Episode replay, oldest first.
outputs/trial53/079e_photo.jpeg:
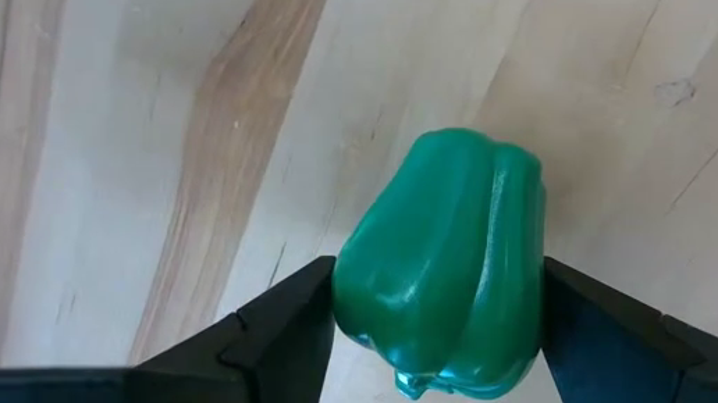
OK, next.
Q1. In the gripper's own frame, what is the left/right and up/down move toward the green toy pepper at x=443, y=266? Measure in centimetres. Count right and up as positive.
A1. (-0.2, 1.2)

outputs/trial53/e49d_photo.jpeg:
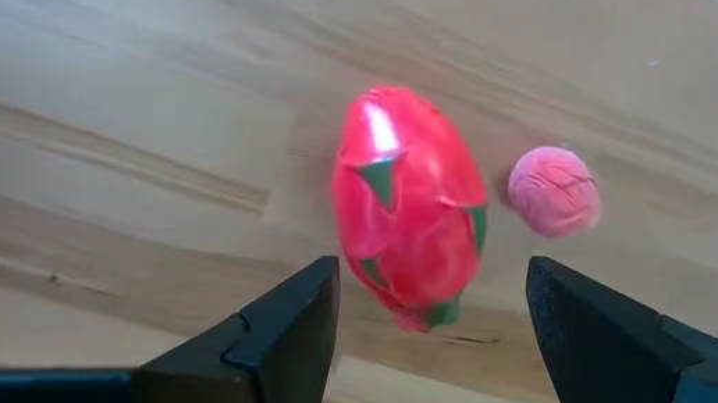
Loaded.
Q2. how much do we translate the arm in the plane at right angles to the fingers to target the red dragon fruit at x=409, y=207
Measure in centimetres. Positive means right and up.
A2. (-0.8, 1.3)

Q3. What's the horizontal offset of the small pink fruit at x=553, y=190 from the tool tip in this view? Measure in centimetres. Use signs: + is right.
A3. 3.9

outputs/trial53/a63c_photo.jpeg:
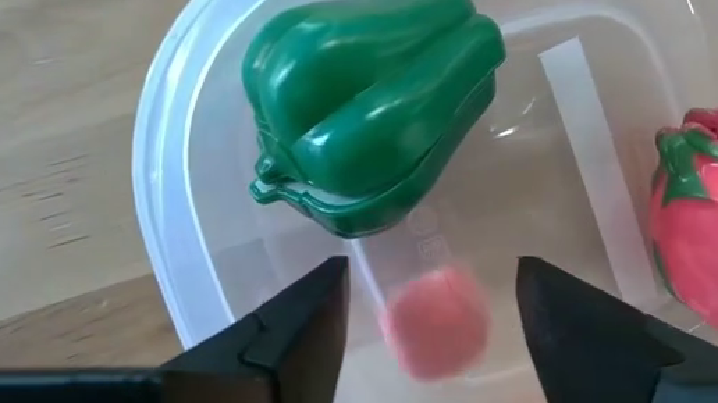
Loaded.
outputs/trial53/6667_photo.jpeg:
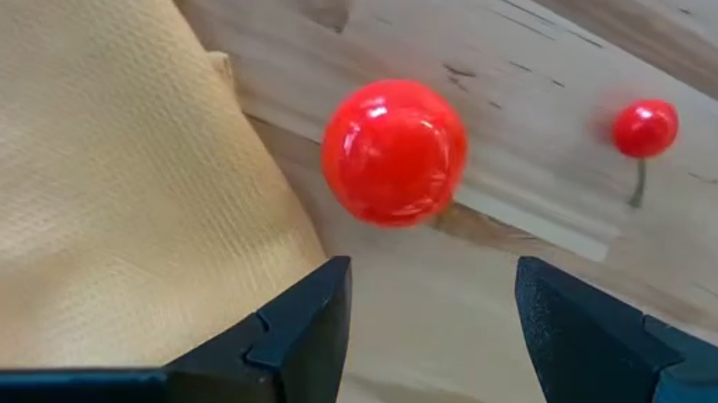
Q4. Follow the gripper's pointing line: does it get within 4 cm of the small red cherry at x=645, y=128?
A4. no

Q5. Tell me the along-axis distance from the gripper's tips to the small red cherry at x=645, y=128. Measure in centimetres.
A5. 8.2

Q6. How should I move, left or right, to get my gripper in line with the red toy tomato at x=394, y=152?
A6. left

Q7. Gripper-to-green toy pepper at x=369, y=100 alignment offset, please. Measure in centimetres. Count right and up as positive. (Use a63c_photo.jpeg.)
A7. (-1.6, 4.5)

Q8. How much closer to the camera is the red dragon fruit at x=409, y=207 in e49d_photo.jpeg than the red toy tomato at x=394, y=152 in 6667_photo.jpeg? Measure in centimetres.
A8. 3.4

